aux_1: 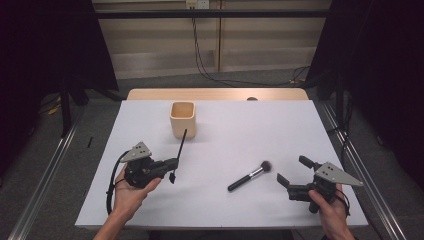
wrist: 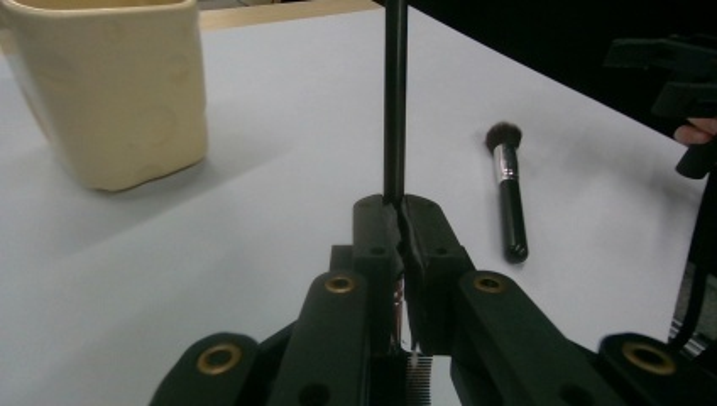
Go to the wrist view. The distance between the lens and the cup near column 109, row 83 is 18 cm.
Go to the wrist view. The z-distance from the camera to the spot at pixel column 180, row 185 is 24 cm.
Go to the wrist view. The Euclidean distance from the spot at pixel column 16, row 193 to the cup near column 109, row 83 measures 10 cm.
